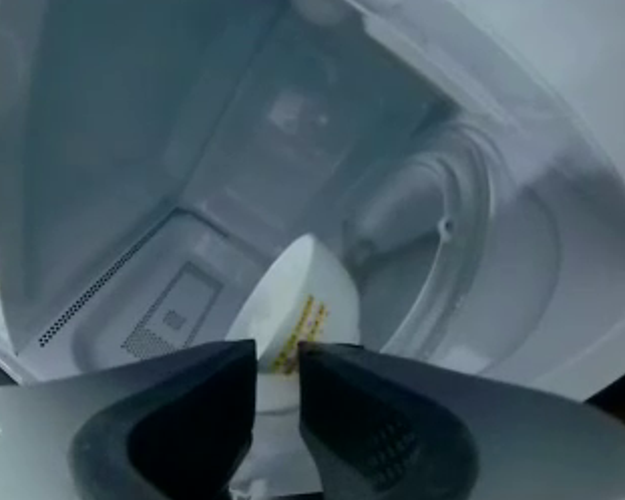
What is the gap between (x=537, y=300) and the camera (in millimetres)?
89

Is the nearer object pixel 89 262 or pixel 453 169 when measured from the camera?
pixel 453 169

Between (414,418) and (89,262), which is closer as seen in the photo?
(414,418)

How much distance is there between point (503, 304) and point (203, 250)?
1.067 feet

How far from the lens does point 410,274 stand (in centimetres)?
15.6

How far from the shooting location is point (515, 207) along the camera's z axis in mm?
110

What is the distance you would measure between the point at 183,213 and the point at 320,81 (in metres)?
0.223

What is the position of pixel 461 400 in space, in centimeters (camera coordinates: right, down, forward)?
(3.8, 4.0, 7.4)

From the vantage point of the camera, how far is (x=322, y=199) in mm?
349

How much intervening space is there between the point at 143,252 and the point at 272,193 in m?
0.160

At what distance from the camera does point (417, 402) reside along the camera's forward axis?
0.246 ft

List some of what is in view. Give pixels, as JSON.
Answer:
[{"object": "bowl", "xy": [294, 298]}]

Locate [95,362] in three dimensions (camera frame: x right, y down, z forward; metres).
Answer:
(-0.167, 0.096, 0.204)

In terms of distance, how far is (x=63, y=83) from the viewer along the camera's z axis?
72 mm

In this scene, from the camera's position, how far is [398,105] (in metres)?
0.274

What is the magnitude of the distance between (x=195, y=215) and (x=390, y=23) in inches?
13.12

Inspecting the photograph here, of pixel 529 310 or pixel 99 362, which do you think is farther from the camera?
pixel 99 362

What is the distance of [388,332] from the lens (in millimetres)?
147
